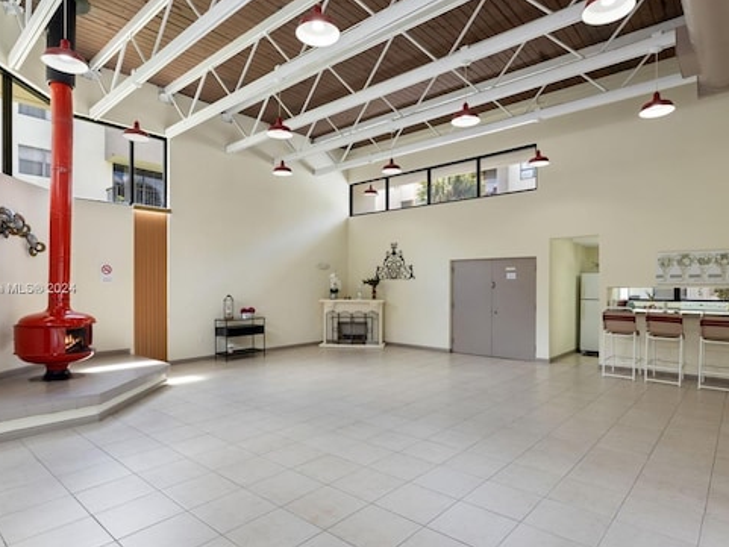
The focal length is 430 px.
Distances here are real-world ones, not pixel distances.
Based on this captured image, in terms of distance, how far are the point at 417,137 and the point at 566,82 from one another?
3193mm

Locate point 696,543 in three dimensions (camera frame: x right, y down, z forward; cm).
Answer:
(184, 150, 231)

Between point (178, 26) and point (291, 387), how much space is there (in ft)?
16.6

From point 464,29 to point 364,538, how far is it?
17.7 feet

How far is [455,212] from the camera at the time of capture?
9.06m

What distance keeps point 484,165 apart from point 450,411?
559 cm

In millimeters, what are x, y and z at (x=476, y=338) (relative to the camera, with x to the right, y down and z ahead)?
(2309, 1357, 8761)

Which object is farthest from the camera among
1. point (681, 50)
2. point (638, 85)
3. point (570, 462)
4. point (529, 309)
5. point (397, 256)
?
point (397, 256)

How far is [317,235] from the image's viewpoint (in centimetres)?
1039

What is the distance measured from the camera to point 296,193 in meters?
9.95

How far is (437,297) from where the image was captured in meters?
9.35

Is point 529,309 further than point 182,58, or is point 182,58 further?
point 529,309

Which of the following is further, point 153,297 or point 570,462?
point 153,297

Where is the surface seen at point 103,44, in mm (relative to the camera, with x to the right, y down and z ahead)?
(-3666, -3205, 6186)

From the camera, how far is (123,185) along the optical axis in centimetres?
733

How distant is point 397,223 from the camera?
10.0 meters

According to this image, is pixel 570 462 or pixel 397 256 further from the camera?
pixel 397 256

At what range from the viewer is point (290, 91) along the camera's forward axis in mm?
7657

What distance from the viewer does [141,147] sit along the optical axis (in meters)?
7.73

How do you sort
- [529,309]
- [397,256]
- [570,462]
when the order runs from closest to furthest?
[570,462], [529,309], [397,256]

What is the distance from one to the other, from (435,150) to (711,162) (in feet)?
15.8

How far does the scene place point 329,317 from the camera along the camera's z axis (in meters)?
10.4

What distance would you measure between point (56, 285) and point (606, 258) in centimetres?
785
